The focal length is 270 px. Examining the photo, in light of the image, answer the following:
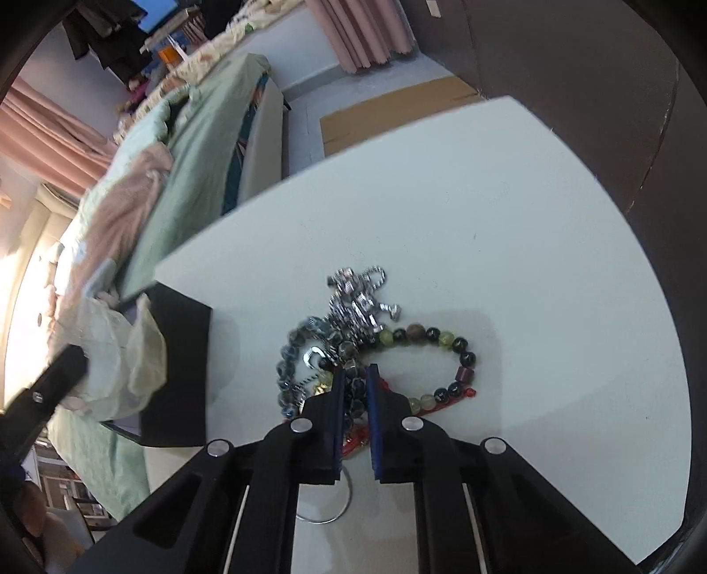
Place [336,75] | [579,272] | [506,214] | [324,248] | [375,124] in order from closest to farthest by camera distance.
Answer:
1. [579,272]
2. [506,214]
3. [324,248]
4. [375,124]
5. [336,75]

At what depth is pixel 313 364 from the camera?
156 mm

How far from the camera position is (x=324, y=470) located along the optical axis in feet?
0.209

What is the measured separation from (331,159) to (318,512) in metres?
0.264

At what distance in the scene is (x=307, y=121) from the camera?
3.646ft

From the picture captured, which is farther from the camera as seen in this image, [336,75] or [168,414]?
[336,75]

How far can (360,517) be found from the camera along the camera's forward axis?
0.114 m

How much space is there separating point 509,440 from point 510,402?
0.062 ft

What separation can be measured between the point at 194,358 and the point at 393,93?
1.283 metres

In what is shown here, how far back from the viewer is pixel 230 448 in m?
0.065

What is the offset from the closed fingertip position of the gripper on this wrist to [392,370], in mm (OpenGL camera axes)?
(19, 1, -8)

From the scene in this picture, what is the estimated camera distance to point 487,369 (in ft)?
0.386

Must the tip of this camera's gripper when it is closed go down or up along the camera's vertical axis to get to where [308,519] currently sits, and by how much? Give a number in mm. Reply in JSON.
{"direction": "down", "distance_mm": 93}

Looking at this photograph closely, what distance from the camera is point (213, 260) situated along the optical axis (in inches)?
9.14

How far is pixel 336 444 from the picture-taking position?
0.073m

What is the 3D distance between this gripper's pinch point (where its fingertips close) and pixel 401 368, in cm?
2.5

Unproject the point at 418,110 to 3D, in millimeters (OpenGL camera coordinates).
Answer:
(253, 752, -845)

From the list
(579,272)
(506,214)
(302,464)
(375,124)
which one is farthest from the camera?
(375,124)

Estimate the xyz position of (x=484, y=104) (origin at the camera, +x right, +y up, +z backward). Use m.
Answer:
(0.114, 0.171, -0.168)

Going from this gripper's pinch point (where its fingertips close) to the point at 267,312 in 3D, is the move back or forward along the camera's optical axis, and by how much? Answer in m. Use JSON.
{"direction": "forward", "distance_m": 0.054}

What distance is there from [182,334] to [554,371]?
236 millimetres

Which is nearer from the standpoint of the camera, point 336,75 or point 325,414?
point 325,414

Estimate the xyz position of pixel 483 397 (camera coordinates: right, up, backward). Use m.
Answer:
(0.062, -0.045, -0.114)

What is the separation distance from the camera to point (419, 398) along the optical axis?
0.127 meters

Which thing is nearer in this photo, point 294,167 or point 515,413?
point 515,413

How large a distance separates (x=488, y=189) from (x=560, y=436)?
0.485 feet

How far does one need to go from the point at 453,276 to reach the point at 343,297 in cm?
6.5
